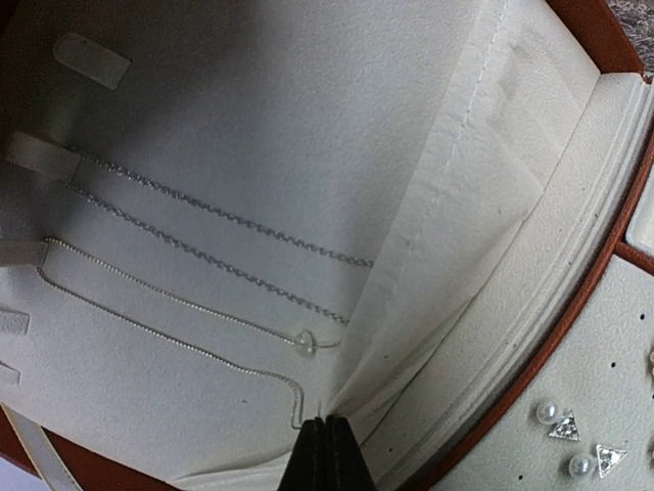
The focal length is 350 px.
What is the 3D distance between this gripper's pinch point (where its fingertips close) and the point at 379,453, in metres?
0.02

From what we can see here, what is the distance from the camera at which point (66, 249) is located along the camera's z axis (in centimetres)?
7.4

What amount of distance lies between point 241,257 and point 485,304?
0.07 metres

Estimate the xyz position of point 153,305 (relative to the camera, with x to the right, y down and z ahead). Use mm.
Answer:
(-42, 15, 81)

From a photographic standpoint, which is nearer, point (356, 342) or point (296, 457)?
point (296, 457)

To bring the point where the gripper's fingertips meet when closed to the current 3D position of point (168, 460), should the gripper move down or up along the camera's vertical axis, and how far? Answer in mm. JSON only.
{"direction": "down", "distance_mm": 19}

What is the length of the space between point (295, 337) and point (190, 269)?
3.3cm

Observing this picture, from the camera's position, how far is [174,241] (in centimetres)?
7.8

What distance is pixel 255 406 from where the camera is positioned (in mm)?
95

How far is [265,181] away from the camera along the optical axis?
7.9 centimetres

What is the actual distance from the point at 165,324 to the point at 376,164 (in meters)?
0.07

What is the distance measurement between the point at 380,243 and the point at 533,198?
0.05 meters

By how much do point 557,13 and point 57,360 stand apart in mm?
190

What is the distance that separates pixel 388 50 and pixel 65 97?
0.08 meters

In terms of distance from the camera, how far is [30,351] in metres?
0.08

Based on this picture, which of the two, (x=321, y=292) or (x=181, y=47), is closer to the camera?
(x=181, y=47)

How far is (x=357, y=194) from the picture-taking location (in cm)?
8.4

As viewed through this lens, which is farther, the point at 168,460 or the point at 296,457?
the point at 168,460

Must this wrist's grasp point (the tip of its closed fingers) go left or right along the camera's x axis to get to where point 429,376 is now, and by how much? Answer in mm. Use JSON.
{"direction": "right", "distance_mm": 32}

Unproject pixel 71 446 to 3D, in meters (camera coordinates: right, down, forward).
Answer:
(-0.089, 0.072, 0.090)

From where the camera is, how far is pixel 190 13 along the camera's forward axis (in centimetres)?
6.4

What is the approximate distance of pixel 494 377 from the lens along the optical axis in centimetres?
8.5

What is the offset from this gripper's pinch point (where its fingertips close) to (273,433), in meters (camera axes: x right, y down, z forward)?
(-0.017, 0.004, 0.007)

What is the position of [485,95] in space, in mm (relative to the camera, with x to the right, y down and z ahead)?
(45, -40, 80)

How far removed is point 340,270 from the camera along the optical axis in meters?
0.09
